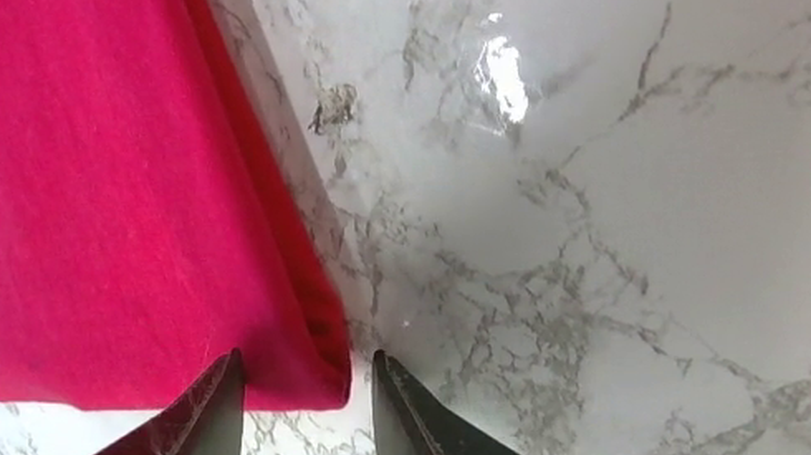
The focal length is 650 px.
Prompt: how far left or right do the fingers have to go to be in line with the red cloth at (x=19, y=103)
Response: 7.7 cm left, more or less.

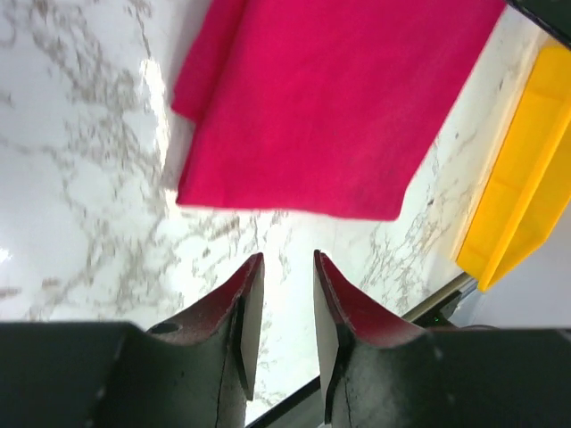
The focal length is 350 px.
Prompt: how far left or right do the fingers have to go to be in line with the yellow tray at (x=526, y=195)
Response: 31.4 cm right, more or less.

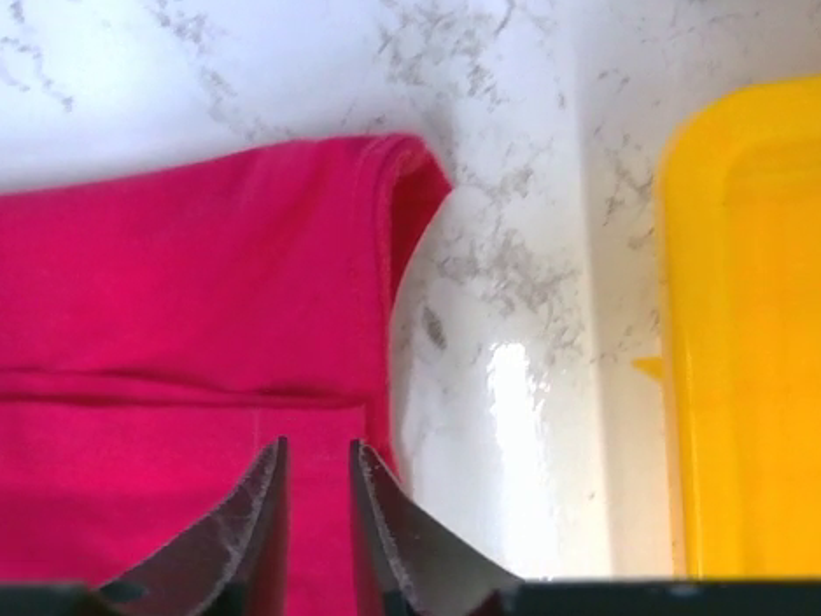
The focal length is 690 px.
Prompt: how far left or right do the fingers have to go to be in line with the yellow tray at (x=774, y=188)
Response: 12.8 cm right, more or less.

